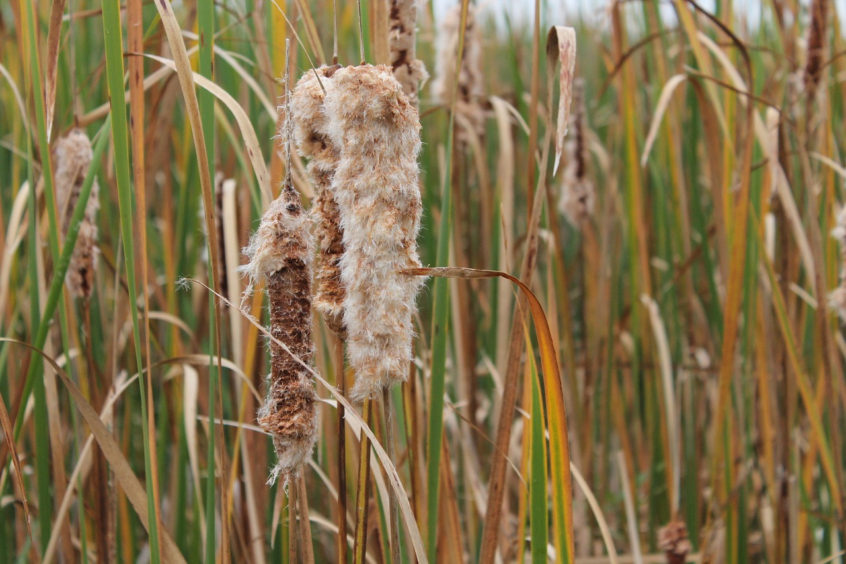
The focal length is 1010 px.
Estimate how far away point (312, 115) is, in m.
0.525
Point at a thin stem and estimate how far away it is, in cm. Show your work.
Location: (363, 491)
Edges: (359, 563), (366, 400)
Apparent span = sqrt((366 - 359)^2 + (563 - 400)^2) = 163 px
Real span ≈ 8.8 cm
Depth = focal length * real span / apparent span = 1010 * 8.8 / 163 = 54.5 cm
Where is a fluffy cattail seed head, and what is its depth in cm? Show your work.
Location: (377, 219)
Edges: (370, 67), (380, 392)
Apparent span = sqrt((380 - 370)^2 + (392 - 67)^2) = 325 px
Real span ≈ 15.8 cm
Depth = focal length * real span / apparent span = 1010 * 15.8 / 325 = 49.1 cm
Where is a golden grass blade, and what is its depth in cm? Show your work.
Location: (549, 397)
Edges: (493, 270), (574, 555)
Apparent span = sqrt((574 - 493)^2 + (555 - 270)^2) = 296 px
Real span ≈ 15.6 cm
Depth = focal length * real span / apparent span = 1010 * 15.6 / 296 = 53.2 cm
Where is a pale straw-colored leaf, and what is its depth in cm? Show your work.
Location: (242, 123)
Edges: (186, 57), (272, 198)
Apparent span = sqrt((272 - 186)^2 + (198 - 57)^2) = 165 px
Real span ≈ 9.2 cm
Depth = focal length * real span / apparent span = 1010 * 9.2 / 165 = 56.3 cm
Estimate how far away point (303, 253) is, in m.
0.509
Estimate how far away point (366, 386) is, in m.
0.506
